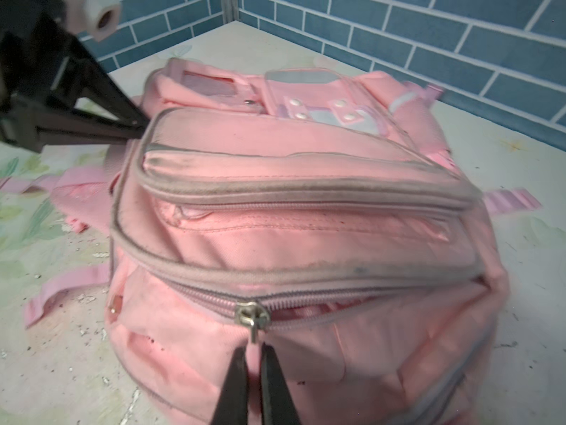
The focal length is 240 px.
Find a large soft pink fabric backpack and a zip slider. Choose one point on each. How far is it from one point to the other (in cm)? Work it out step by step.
Large soft pink fabric backpack: pixel (298, 207), depth ≈ 12.9 cm
Zip slider: pixel (253, 316), depth ≈ 10.1 cm
Difference in the image plane ≈ 5.1 cm
Depth difference = 12.9 − 10.1 = 2.8 cm
Distance = √(difference in the image plane² + depth difference²) = √(5.1² + 2.8²) = 5.8 cm
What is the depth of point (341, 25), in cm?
48.2
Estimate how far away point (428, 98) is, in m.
0.402
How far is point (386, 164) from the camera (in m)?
0.159
